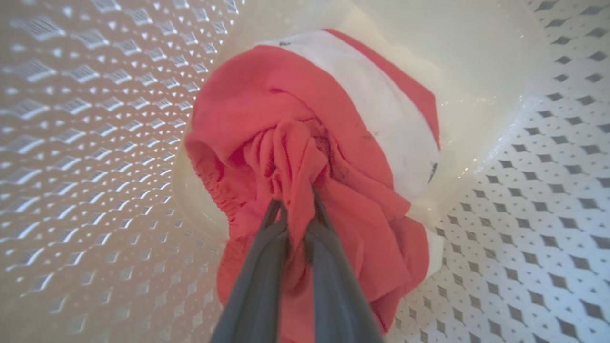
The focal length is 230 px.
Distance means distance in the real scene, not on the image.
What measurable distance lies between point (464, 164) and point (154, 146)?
0.677 feet

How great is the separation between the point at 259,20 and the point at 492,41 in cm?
13.2

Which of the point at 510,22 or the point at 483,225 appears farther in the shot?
the point at 483,225

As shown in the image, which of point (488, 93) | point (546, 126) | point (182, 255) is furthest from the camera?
point (182, 255)

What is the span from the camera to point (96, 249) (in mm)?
124

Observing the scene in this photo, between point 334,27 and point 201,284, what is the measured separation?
0.206 meters

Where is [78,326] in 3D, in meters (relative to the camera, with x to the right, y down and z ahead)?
(-0.114, 0.083, 0.110)

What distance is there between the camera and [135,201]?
144 millimetres

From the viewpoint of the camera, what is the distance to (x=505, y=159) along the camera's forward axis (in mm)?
145

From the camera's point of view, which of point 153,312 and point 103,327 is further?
point 153,312

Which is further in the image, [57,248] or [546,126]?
[546,126]

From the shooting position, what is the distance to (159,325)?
5.59 inches

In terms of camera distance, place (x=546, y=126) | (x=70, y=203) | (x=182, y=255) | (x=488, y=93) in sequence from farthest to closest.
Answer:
(x=182, y=255), (x=488, y=93), (x=546, y=126), (x=70, y=203)

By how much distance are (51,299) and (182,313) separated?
0.076 meters

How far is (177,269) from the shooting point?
0.556 ft

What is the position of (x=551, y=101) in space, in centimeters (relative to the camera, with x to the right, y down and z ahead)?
(13.4, -3.4, 11.8)

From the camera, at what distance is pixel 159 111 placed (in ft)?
0.410

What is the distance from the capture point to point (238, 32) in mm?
130

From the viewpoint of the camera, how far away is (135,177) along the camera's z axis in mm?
135

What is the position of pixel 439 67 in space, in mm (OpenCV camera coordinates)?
(88, -63, 148)

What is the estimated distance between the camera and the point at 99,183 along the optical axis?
11.4 centimetres

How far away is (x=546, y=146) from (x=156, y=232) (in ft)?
0.827

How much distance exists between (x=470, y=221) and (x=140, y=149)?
20.8 cm
